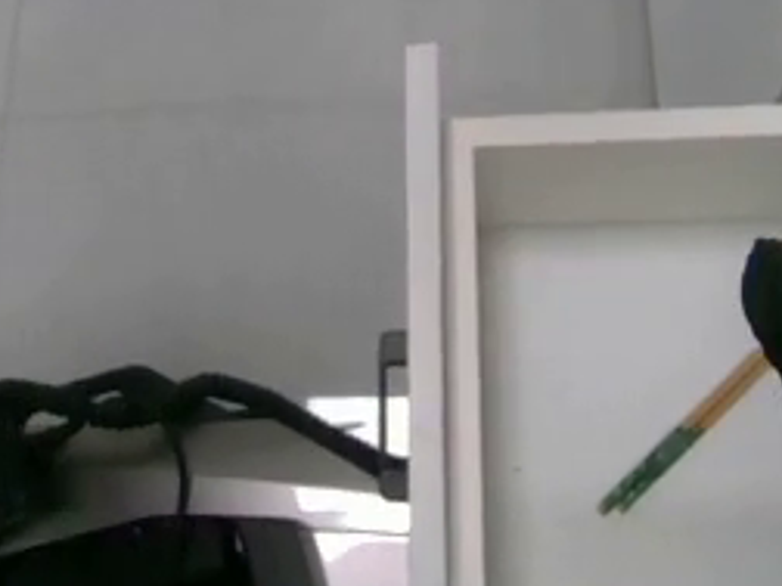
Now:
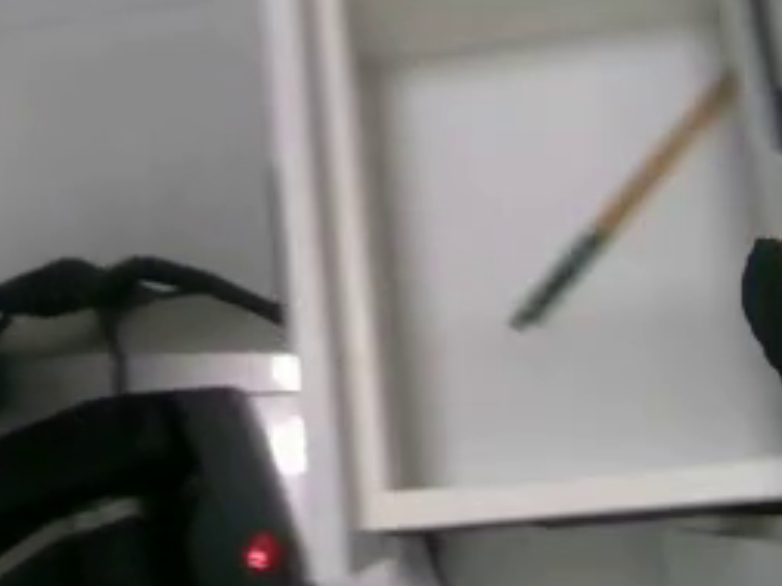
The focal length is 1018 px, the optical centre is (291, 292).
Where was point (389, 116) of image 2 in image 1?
[496, 282]
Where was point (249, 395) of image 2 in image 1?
[314, 530]
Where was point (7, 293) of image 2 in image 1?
[72, 395]
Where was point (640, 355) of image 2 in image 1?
[729, 555]
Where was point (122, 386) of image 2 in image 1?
[186, 505]
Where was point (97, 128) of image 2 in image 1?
[169, 225]
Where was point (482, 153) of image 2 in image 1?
[583, 330]
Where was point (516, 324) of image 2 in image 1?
[604, 508]
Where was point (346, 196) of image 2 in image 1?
[464, 381]
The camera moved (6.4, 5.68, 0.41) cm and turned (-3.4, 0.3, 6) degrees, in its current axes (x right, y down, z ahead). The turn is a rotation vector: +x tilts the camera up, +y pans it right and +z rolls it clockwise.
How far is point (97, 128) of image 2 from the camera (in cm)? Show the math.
Match in image 1: (169, 225)
Lens distortion: small
Corrected for the turn = (169, 225) rotated by (3.4, -0.3, -6) degrees = (153, 178)
Shift in x = 153 − 97 = 56 px
Pixels from centre = 153 − 291 = -138 px
Depth = (focal length × move right − pixels from centre × move ahead) ÷ shift = (1018 × 6.4 − (-138) × 0.41) ÷ 56 = (6515.2 − (-56.58)) ÷ 56 = 6571.78 ÷ 56 = 117.4 cm
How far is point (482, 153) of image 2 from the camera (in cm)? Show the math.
Match in image 1: (583, 330)
Lens distortion: small
Corrected for the turn = (583, 330) rotated by (3.4, -0.3, -6) degrees = (577, 239)
Shift in x = 577 − 482 = 95 px
Pixels from centre = 577 − 291 = 286 px
Depth = (focal length × move right − pixels from centre × move ahead) ÷ shift = (1018 × 6.4 − 286 × 0.41) ÷ 95 = (6515.2 − 117.26) ÷ 95 = 6397.94 ÷ 95 = 67.3 cm
